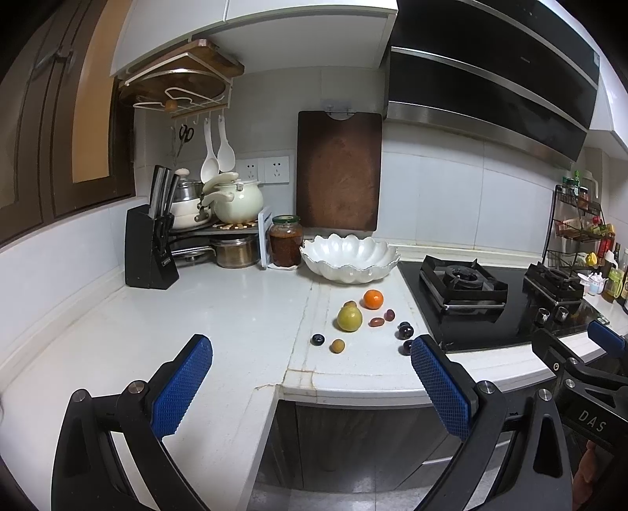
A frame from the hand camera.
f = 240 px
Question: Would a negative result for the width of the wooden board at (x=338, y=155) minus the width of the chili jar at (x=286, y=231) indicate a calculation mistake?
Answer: yes

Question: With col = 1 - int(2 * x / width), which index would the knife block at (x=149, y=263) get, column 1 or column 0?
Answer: column 1

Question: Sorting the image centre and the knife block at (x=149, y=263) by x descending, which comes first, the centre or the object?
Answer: the centre

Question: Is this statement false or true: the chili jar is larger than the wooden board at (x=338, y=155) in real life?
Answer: false

